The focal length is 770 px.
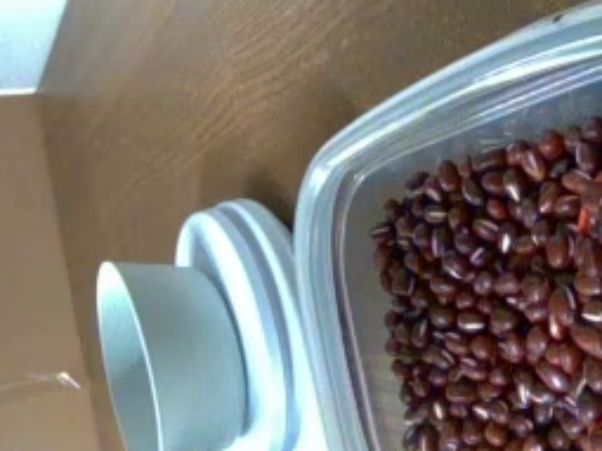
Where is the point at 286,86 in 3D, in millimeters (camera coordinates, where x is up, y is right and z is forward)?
(69, -5, 391)

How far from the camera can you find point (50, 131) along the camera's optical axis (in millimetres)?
1114

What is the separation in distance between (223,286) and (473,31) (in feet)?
0.66

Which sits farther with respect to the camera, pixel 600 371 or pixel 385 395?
pixel 385 395

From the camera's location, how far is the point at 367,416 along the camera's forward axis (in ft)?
0.69

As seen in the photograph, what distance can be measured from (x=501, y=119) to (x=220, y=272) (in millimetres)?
261

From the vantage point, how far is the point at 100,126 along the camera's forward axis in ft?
2.69

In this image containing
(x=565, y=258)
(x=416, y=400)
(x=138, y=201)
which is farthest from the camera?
(x=138, y=201)

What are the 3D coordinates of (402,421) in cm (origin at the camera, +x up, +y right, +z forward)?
(-5.4, 2.8, 21.1)

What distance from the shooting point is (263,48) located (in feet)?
1.35

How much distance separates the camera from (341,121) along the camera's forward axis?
0.34 m

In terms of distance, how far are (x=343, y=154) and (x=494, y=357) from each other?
0.200 ft

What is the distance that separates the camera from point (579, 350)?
0.508 ft

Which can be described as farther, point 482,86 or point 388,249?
point 388,249

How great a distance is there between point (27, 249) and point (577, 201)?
111.2cm

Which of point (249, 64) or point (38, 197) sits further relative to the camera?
point (38, 197)

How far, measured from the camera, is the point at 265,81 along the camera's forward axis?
416 mm

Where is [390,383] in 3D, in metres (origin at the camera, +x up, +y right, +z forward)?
(-0.044, 0.025, 0.212)

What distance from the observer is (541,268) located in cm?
16.4

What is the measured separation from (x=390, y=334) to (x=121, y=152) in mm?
577

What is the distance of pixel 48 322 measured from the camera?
3.837 ft

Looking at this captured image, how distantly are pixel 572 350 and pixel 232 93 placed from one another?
1.108 feet

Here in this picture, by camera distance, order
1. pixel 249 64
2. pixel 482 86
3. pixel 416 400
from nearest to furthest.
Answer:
pixel 482 86
pixel 416 400
pixel 249 64
